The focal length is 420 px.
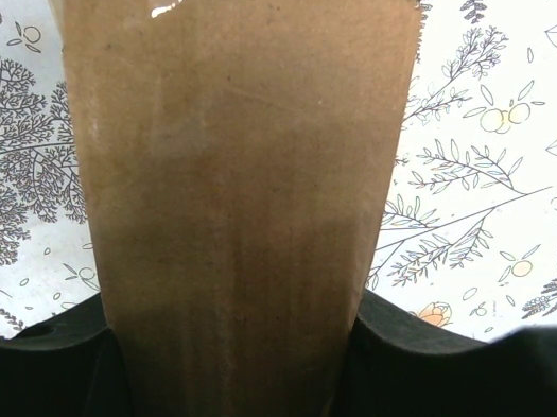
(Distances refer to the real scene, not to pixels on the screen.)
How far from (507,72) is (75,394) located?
17.2 centimetres

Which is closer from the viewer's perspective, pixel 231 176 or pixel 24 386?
pixel 24 386

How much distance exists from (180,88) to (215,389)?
0.060 metres

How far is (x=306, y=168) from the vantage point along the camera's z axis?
71mm

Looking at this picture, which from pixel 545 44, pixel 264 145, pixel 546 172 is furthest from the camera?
pixel 546 172

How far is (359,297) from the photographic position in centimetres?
8.8

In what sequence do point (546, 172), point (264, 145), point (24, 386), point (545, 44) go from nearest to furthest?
point (24, 386), point (264, 145), point (545, 44), point (546, 172)

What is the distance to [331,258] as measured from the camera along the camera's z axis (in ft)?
0.263

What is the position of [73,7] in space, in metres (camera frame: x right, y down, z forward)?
(-0.031, -0.030, 0.060)

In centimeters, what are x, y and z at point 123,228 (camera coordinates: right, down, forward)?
(-2.8, 0.4, 7.2)

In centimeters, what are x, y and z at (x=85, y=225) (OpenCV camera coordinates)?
(-8.2, 0.7, 17.1)

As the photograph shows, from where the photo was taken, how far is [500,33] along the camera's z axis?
153 millimetres

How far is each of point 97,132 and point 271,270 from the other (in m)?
0.039

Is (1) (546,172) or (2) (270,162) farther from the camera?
(1) (546,172)

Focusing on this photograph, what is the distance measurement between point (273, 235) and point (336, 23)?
0.036m

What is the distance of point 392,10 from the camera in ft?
0.213

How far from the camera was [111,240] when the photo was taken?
74mm

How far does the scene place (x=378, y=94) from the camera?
7.0 centimetres

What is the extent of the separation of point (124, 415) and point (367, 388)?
4.4 cm

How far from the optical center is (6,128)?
0.490 ft

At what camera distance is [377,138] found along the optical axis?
0.074 metres

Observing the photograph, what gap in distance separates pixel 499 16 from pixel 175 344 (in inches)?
6.00

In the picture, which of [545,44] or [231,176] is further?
[545,44]
